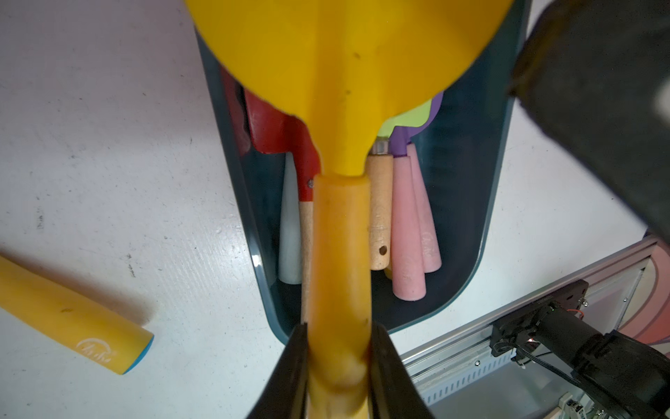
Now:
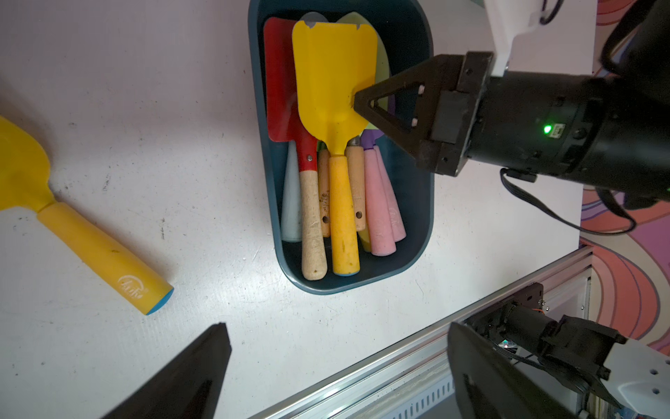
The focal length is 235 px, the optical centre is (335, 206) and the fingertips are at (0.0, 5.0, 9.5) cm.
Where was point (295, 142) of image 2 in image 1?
[293, 156]
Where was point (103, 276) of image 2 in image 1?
[57, 340]
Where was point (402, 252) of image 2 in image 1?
[435, 288]
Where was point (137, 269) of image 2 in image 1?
[100, 326]
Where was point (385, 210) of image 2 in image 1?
[417, 242]
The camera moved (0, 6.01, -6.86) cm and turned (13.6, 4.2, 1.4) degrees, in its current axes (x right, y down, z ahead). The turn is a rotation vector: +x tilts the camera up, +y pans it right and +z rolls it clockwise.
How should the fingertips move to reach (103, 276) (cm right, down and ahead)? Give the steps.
Match in image 1: (57, 340)
Lens distortion: small
With the camera's turn undone = (57, 340) rotated by (-13.6, -4.2, -1.4) degrees = (-52, 460)
Disparity in y = 460 - 276 = 184 px
Pixels from centre = 460 - 206 = 254 px
Depth = (focal length · move down - pixels from centre · move ahead) / disparity = (235 · 6.01 - 254 · (-6.86)) / 184 = (1412.35 - (-1742.44)) / 184 = 3154.79 / 184 = 17.1 cm
Right of the camera ≈ -17.0 cm
Down from the camera ≈ 4.8 cm
From the fingertips = (right, down, depth) - fingertips = (-17.0, 4.8, 17.1) - (0.0, 5.0, 9.5) = (-17.0, -0.2, 7.6) cm
Between the fingers? no
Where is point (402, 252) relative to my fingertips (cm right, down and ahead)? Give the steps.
Match in image 1: (435, 288)
Lens distortion: small
With the camera's turn undone = (435, 288) rotated by (-13.6, -4.2, -1.4) degrees = (429, 351)
Disparity in y = 351 - 252 = 99 px
Pixels from centre = 351 - 206 = 145 px
Depth = (focal length · move down - pixels from centre · move ahead) / disparity = (235 · 6.01 - 145 · (-6.86)) / 99 = (1412.35 - (-994.7)) / 99 = 2407.05 / 99 = 24.3 cm
Right of the camera ≈ 6.9 cm
Down from the camera ≈ 4.5 cm
From the fingertips = (right, down, depth) - fingertips = (6.9, 4.5, 24.3) - (0.0, 5.0, 9.5) = (6.9, -0.5, 14.8) cm
Between the fingers? no
